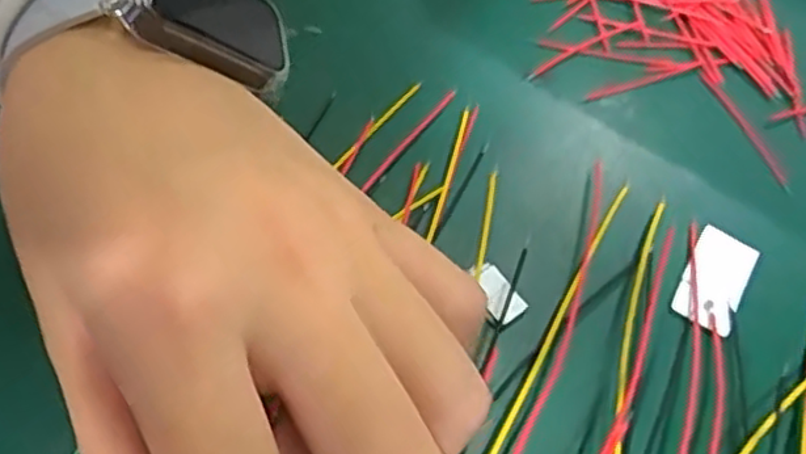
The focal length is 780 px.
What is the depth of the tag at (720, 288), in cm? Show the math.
Endpoints: (732, 236), (698, 325)
Physical size ≈ 2.6 cm
Apparent size = √((732 - 698)² + (325 - 236)²) = 95 px
Depth = focal length × physical size / apparent size = 780 × 2.6 / 95 = 21.3 cm
